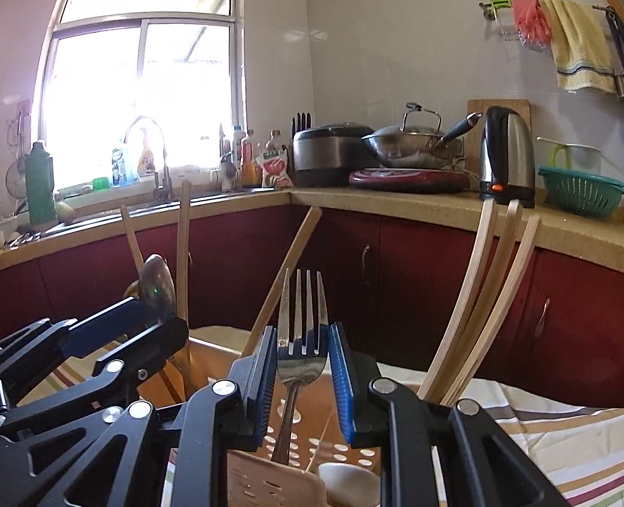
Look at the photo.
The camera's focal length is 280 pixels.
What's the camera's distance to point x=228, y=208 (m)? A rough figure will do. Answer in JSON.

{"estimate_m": 0.75}

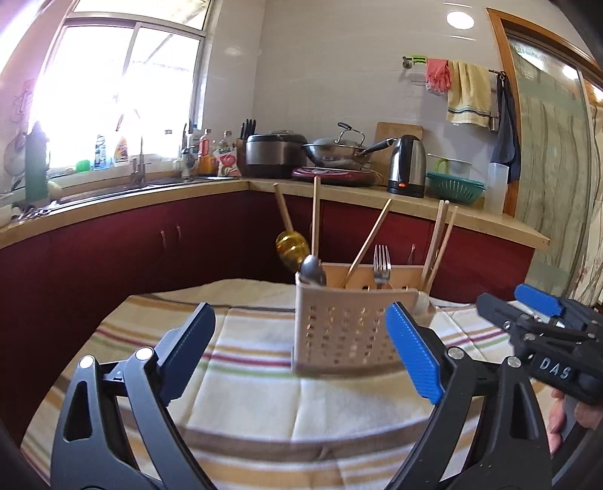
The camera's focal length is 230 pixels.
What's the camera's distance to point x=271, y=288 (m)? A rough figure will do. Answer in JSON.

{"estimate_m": 0.52}

